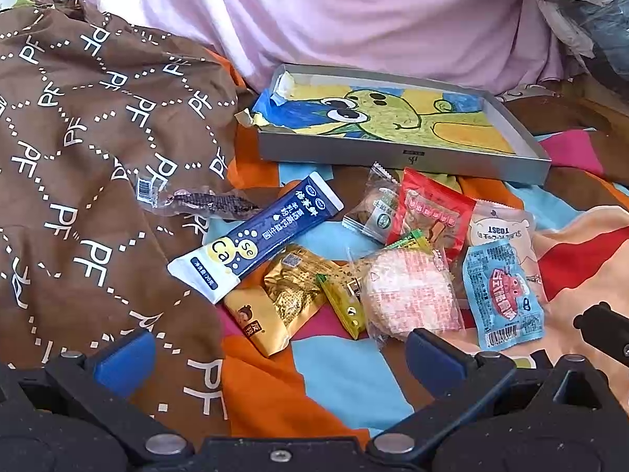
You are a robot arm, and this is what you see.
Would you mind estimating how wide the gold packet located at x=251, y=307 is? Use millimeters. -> 29 mm
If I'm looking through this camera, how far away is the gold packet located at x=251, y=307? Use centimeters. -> 28.1 cm
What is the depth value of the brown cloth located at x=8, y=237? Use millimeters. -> 228 mm
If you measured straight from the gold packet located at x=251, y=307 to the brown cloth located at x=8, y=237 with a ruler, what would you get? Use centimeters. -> 18.7 cm
